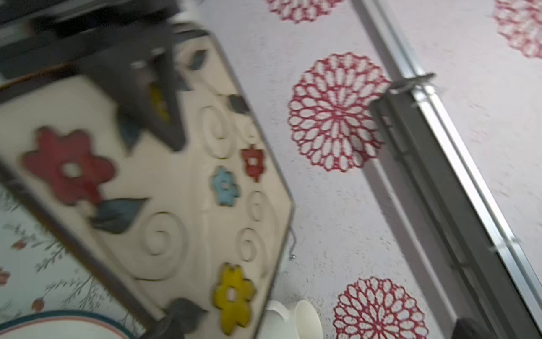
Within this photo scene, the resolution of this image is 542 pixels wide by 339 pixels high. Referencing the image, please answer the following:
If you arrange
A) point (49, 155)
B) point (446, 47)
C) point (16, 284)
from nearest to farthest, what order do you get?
point (49, 155) < point (16, 284) < point (446, 47)

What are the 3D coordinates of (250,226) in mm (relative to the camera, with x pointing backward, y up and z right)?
(-273, -51, -17)

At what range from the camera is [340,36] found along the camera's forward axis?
1.689 ft

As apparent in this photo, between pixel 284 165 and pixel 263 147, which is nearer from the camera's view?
pixel 263 147

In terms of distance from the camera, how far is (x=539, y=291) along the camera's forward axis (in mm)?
334

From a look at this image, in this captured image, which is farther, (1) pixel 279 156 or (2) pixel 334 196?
(1) pixel 279 156

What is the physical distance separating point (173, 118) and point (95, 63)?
0.05 meters

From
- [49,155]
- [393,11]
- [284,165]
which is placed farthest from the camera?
[284,165]

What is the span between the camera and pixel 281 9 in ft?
1.89

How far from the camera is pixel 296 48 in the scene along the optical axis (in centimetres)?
55.9

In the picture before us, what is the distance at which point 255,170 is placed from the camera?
303mm

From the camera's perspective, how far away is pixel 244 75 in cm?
61.9

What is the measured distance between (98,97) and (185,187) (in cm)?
7.2

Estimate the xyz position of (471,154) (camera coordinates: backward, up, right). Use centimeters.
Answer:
(-40.3, 2.3, 32.2)

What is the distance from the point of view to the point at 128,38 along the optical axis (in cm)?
16.7

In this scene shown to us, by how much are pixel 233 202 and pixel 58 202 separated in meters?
0.13

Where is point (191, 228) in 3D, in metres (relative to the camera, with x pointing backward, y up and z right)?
(-0.212, -0.039, -0.054)

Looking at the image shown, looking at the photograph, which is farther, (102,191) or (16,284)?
(16,284)

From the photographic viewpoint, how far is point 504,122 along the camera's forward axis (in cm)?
38.0

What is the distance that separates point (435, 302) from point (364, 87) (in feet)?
1.22

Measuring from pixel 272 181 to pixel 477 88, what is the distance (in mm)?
356

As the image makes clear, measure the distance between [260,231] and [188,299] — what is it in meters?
0.10

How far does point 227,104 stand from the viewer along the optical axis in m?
0.28
